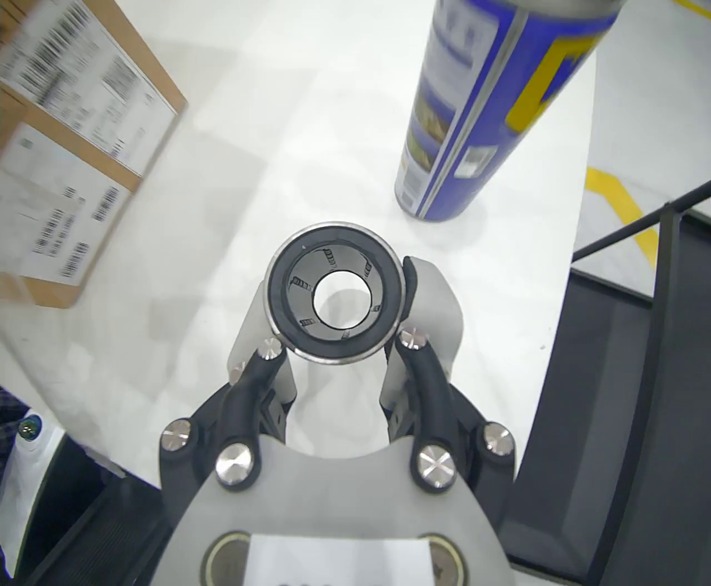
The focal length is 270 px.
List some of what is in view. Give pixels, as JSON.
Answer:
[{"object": "metal ring", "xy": [383, 277]}]

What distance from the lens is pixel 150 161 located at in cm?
25.2

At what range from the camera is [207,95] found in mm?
262

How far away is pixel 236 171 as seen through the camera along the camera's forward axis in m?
0.243

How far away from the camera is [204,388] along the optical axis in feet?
0.688

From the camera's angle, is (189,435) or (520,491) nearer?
(189,435)

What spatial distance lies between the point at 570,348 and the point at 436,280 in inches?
31.99

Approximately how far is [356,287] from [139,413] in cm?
20.6

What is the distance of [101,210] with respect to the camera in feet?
0.723

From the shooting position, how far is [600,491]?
0.582m

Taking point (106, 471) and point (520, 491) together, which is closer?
point (106, 471)

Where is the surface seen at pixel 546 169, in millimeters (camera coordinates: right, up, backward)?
(174, 96, -218)

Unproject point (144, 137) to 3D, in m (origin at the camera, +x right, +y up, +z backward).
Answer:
(-0.182, 0.130, -0.230)

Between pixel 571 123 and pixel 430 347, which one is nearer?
pixel 430 347

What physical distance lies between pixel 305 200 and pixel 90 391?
25.0 cm

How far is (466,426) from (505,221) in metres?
0.194

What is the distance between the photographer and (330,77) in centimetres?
25.5

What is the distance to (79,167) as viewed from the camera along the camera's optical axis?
0.624 ft
